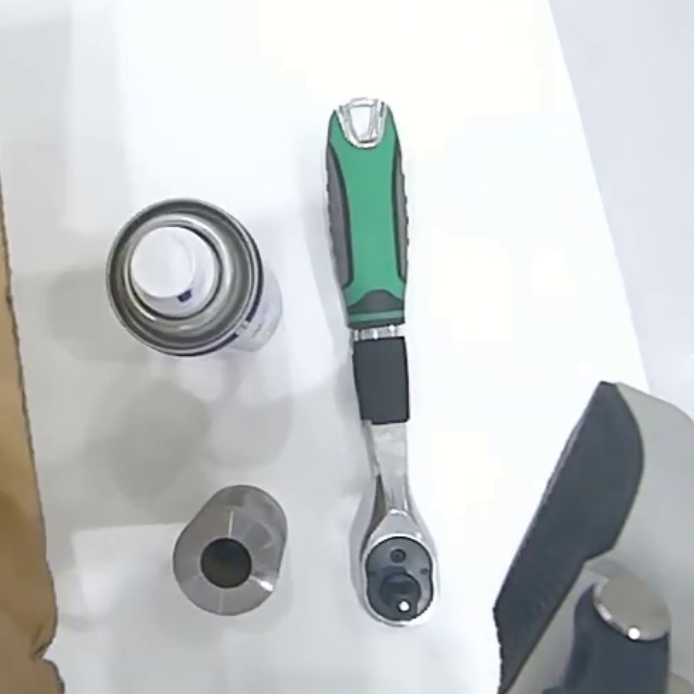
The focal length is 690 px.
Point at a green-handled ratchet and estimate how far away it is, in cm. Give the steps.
Location: (369, 224)
Edges: (361, 98), (398, 623)
Size in pixels = √((398 − 361)² + (623 − 98)²) = 526 px
True size ≈ 19.6 cm
Depth = focal length × true size ÷ size in pixels = 690 × 19.6 ÷ 526 = 25.7 cm
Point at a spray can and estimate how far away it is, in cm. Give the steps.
Location: (192, 287)
Edges: (106, 285), (265, 268)
Size in pixels = √((265 − 106)² + (285 − 268)²) = 160 px
True size ≈ 4.5 cm
Depth = focal length × true size ÷ size in pixels = 690 × 4.5 ÷ 160 = 19.4 cm
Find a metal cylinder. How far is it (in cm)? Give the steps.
Location: (230, 552)
Edges: (193, 517), (274, 585)
Size in pixels = √((274 − 193)² + (585 − 517)²) = 106 px
True size ≈ 3.6 cm
Depth = focal length × true size ÷ size in pixels = 690 × 3.6 ÷ 106 = 23.4 cm
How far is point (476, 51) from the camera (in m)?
0.27
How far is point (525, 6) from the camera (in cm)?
26.9
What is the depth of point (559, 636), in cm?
8.0
